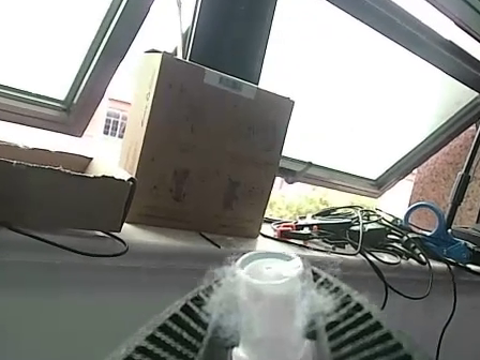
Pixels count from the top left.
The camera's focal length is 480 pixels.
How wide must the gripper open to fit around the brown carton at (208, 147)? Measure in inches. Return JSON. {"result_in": 7.7}
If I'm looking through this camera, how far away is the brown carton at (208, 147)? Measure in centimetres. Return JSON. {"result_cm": 58.0}
